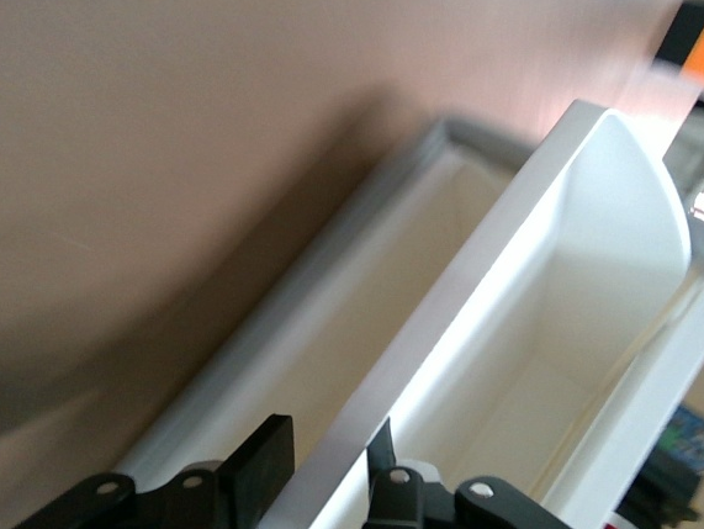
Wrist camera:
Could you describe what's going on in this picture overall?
A close, tilted view shows a white, open-topped compartment with a pale divider or wall running diagonally across the frame, next to a smooth brownish surface. Two black gripper fingers reach in from the bottom edge, near the divider. Blurry dark and colourful items sit along the right side.
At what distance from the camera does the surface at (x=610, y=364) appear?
about 10.6 inches
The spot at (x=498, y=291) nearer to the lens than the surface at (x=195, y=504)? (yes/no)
no
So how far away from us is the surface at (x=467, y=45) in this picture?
about 9.2 inches
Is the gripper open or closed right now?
The gripper is open, with a gap between its two fingers.
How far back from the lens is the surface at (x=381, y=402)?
about 5.2 inches
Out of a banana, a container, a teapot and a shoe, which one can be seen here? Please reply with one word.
Container
